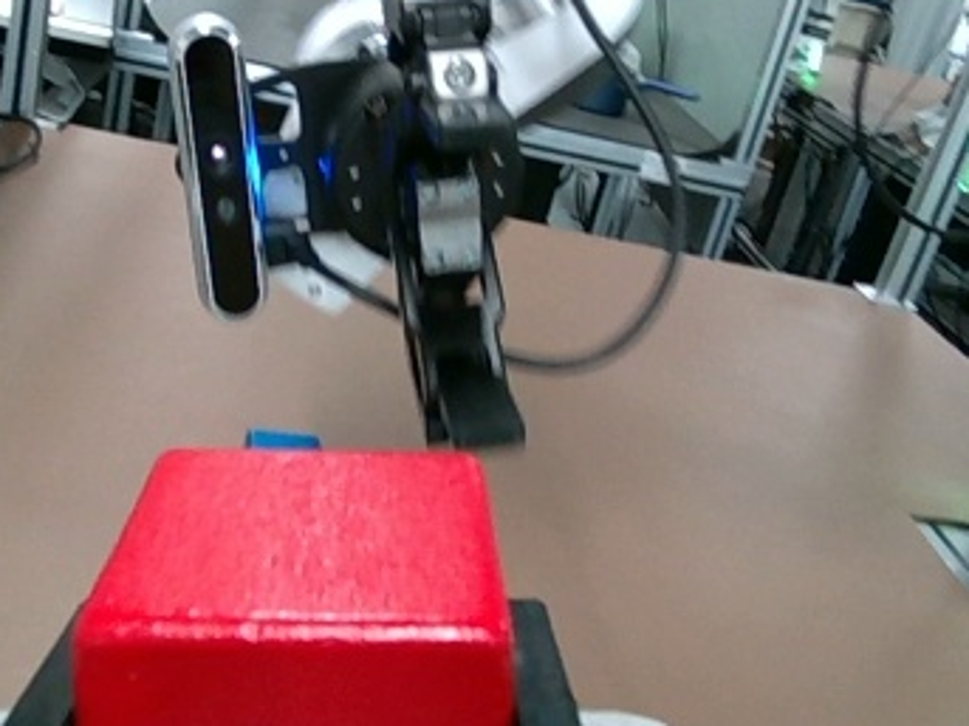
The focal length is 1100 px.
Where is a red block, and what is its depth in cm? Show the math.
Pixel: (292, 628)
Edges: (74, 679), (512, 679)
Size in pixels = 512 − 74 = 438 px
Physical size ≈ 4.7 cm
Distance from the camera = focal length × physical size / size in pixels = 1100 × 4.7 / 438 = 11.8 cm
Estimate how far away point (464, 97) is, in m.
0.465
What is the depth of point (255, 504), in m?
0.140
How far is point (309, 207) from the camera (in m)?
0.480
